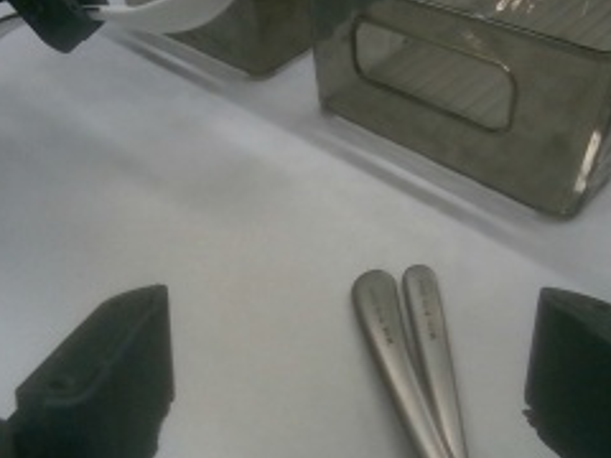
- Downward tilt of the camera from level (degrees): 45 degrees
